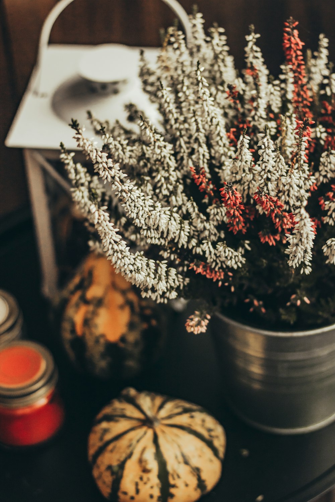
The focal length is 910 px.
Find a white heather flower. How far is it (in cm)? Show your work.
Location: (213, 121)
Opposite edges: (198, 64), (223, 162)
Apparent size = √((223 - 198)² + (162 - 64)²) = 101 px
Real size ≈ 6.7 cm
Distance = focal length × real size / apparent size = 910 × 6.7 / 101 = 60.4 cm
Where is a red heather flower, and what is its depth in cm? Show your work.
Location: (296, 69)
Opposite edges: (289, 17), (305, 116)
Apparent size = √((305 - 289)² + (116 - 17)²) = 100 px
Real size ≈ 6.8 cm
Distance = focal length × real size / apparent size = 910 × 6.8 / 100 = 61.9 cm
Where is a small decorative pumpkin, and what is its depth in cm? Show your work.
Location: (108, 323)
Opposite edges: (84, 261), (131, 377)
Apparent size = √((131 - 84)² + (377 - 261)²) = 125 px
Real size ≈ 10.7 cm
Distance = focal length × real size / apparent size = 910 × 10.7 / 125 = 77.9 cm
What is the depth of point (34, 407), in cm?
72.1
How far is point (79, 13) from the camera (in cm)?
98.5
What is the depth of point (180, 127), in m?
0.61
